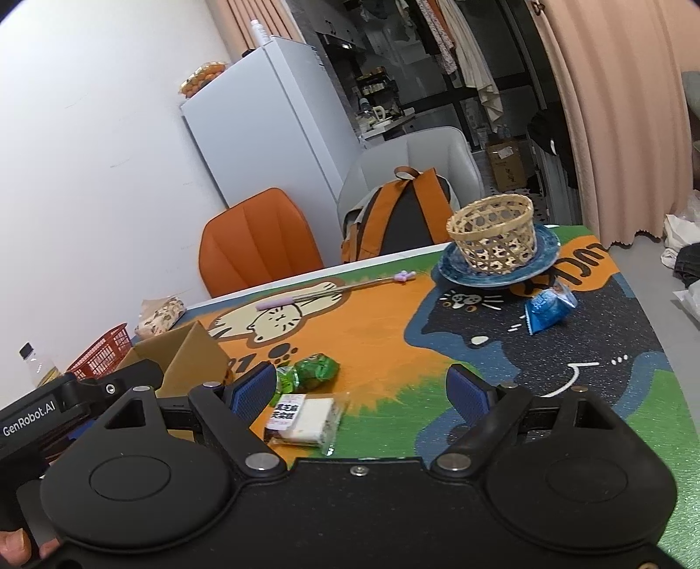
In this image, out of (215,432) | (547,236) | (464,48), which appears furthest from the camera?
(464,48)

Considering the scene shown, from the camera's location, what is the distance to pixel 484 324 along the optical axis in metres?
0.339

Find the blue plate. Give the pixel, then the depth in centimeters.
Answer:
[502, 280], 33.7 centimeters

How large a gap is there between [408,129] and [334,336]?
2.408 m

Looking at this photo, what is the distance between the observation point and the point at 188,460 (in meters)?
0.051

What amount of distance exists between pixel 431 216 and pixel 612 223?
4.140ft

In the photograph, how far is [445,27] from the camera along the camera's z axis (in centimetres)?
174.4

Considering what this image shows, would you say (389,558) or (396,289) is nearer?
(389,558)

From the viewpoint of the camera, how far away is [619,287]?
0.921ft

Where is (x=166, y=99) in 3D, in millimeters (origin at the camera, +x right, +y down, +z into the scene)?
(-848, -834, 1077)

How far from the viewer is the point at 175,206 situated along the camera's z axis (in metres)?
1.120

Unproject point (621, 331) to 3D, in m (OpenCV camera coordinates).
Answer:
(0.251, 0.041, 0.237)

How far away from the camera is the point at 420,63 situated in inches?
104.50

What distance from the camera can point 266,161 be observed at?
118.4 cm

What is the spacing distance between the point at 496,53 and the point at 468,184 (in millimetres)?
2686

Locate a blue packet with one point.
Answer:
[548,308]

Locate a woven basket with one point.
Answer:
(494, 231)

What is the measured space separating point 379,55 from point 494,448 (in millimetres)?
3597

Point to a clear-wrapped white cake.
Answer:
(306, 417)

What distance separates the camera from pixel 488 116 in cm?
223.6

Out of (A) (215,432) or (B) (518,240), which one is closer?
(A) (215,432)
